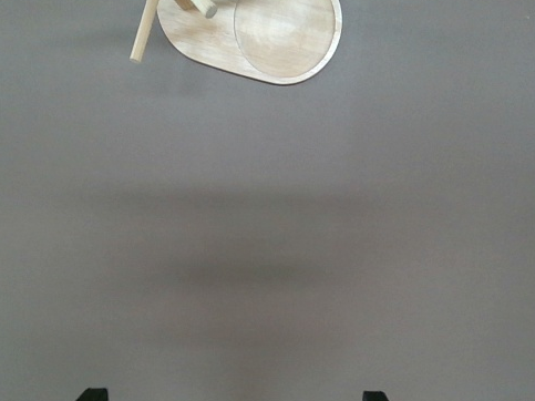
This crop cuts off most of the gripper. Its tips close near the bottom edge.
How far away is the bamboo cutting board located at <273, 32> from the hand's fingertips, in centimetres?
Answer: ~44.9 centimetres
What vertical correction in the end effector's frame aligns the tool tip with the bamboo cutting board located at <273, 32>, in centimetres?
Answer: up 26.9 centimetres
